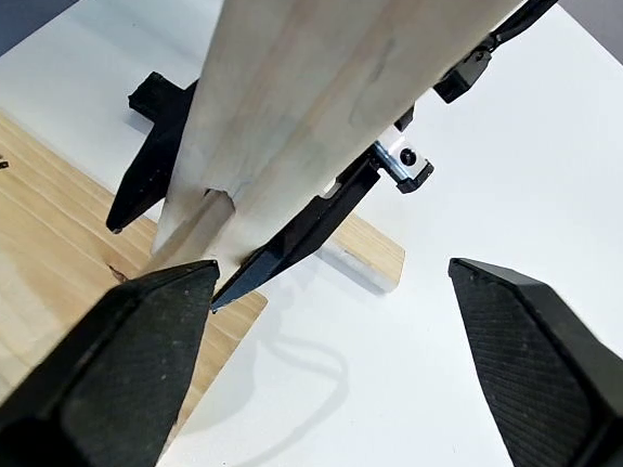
depth excess of the surface at (202,164) over the upright leg at (336,85): 1.7 inches.
measured distance the upright leg at (336,85) to the surface at (293,364): 7.5 inches.
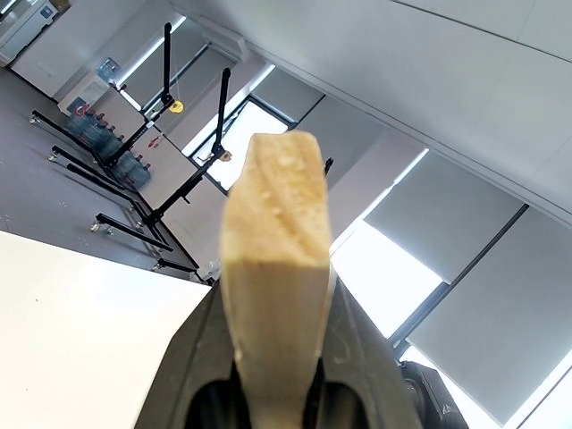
depth excess of the surface at (29,305) over the surface at (21,388): 3.1 inches.
measured distance the surface at (290,180) to the surface at (312,140): 0.9 inches.
